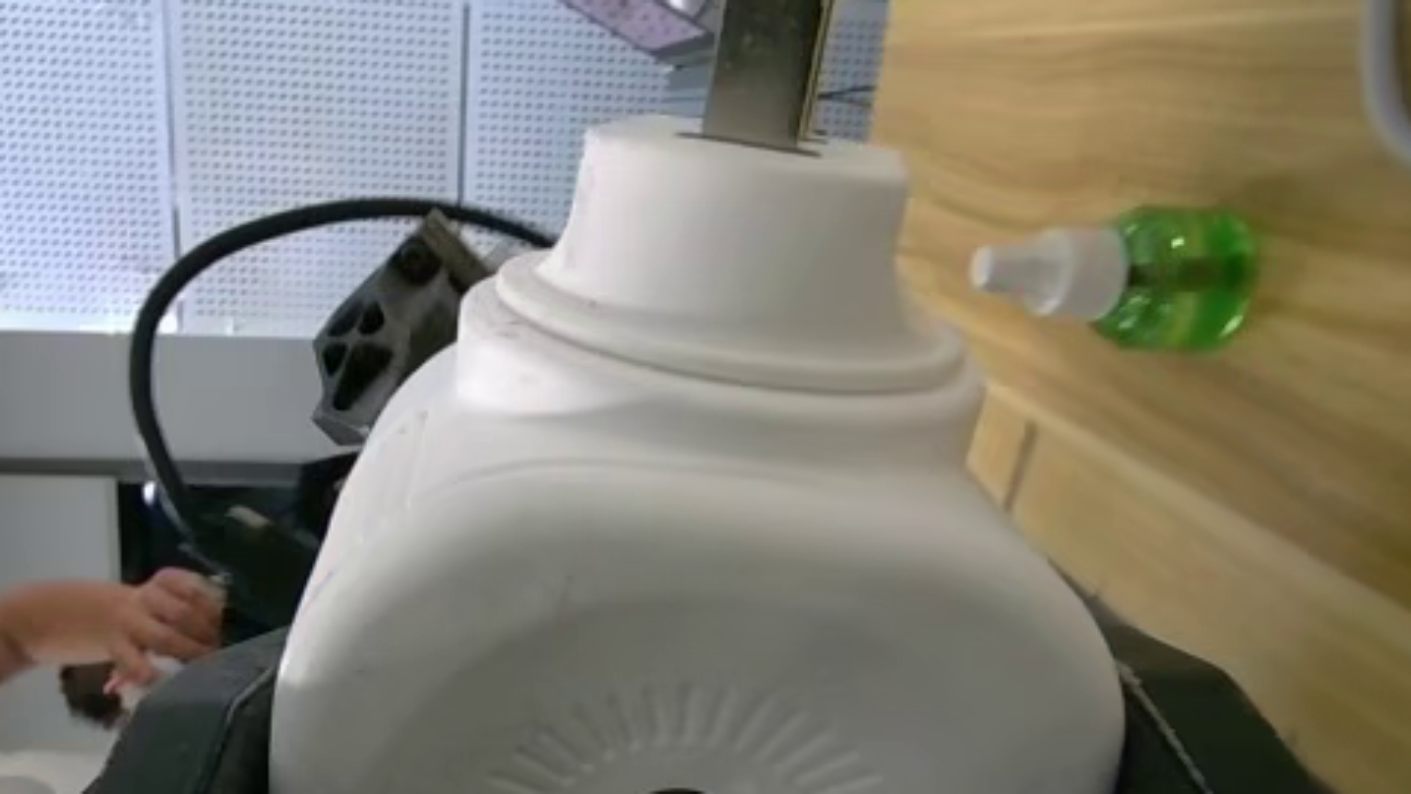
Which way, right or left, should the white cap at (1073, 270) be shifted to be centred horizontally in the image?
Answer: left
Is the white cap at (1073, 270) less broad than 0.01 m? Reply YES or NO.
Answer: NO
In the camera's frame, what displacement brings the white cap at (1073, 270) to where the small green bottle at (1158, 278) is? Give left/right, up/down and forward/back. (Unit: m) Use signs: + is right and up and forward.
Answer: +0.026, -0.002, +0.000
